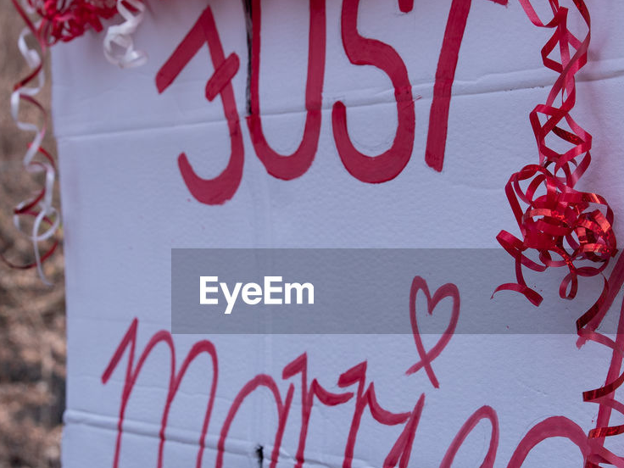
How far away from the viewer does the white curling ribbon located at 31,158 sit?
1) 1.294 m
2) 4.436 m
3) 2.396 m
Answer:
1
